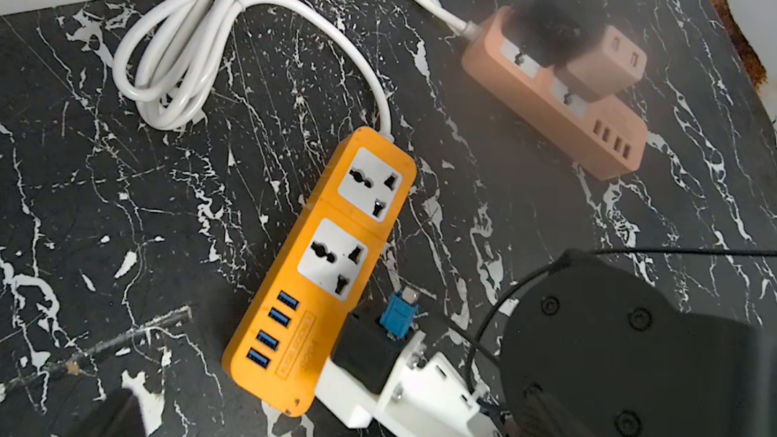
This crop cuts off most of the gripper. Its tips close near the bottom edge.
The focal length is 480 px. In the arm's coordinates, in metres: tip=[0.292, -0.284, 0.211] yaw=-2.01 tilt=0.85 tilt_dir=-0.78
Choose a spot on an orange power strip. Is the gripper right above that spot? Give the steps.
Orange power strip: at (277, 352)
Spot straight below the gripper: (213, 356)
Error right in the picture ≈ 0.029 m
Error up in the picture ≈ 0.002 m
Picture right, in the arm's axes = (cos(yaw), sin(yaw)) = (cos(-2.01), sin(-2.01)) = (-0.425, -0.905)
Picture up, in the arm's axes = (-sin(yaw), cos(yaw)) = (0.905, -0.425)
Move = error right * picture right + error up * picture up = 0.029 * (-0.425, -0.905) + 0.002 * (0.905, -0.425) = (-0.011, -0.027) m
Goal = tip + move = (0.292, -0.284) + (-0.011, -0.027) = (0.281, -0.311) m
Distance to move = sqrt((-0.011)^2 + (-0.027)^2) = 0.029 m
Lined up (within 0.02 m)? 0.029 >= 0.02, so no
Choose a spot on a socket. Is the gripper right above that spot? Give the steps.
Socket: at (595, 130)
Spot straight below the gripper: (213, 356)
Error right in the picture ≈ 0.272 m
Error up in the picture ≈ 0.145 m
Picture right, in the arm's axes = (cos(yaw), sin(yaw)) = (cos(-2.01), sin(-2.01)) = (-0.425, -0.905)
Picture up, in the arm's axes = (-sin(yaw), cos(yaw)) = (0.905, -0.425)
Move = error right * picture right + error up * picture up = 0.272 * (-0.425, -0.905) + 0.145 * (0.905, -0.425) = (0.016, -0.308) m
Goal = tip + move = (0.292, -0.284) + (0.016, -0.308) = (0.308, -0.592) m
Distance to move = sqrt(0.016^2 + (-0.308)^2) = 0.308 m
Lined up (within 0.02 m)? 0.308 >= 0.02, so no
